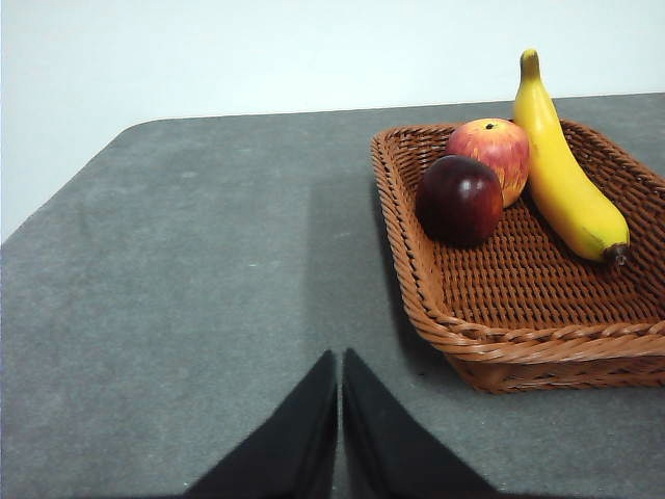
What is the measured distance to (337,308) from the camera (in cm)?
32.2

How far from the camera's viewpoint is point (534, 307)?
30.0cm

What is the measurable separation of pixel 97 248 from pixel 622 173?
42.5 centimetres

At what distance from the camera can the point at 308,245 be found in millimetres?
393

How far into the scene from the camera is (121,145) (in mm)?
630

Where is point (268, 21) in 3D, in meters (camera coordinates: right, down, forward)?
(-0.097, -0.310, 0.641)

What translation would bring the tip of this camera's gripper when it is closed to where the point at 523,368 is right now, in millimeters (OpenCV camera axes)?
(89, 29, 109)

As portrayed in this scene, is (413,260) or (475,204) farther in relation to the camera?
(475,204)

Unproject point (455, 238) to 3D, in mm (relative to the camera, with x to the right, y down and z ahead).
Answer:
(85, -9, 349)

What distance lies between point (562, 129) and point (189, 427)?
39.2 cm

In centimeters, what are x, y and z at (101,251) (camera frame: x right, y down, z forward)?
(-20.1, 0.1, 39.9)

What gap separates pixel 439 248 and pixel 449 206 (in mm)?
38

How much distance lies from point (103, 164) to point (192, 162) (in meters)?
0.110

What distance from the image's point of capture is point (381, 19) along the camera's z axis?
649 mm

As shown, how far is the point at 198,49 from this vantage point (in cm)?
65.5

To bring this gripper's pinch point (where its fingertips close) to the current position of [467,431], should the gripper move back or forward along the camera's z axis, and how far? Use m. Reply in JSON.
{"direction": "forward", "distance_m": 0.115}

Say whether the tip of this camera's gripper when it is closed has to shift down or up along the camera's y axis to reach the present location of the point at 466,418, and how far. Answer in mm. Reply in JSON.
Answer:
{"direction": "down", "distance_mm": 57}

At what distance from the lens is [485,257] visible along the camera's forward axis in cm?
34.9

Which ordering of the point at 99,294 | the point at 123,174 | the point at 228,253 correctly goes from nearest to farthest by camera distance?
the point at 99,294 → the point at 228,253 → the point at 123,174

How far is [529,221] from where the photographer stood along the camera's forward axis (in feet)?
1.275

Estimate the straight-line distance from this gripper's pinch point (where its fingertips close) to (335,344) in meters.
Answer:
0.172

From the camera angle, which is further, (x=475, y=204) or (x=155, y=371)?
(x=475, y=204)

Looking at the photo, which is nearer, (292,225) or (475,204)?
(475,204)

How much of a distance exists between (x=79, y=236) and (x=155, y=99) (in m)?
0.338

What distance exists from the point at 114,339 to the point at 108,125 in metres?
0.505

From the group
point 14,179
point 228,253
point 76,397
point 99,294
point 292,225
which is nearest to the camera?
point 76,397

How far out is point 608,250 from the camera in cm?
30.2
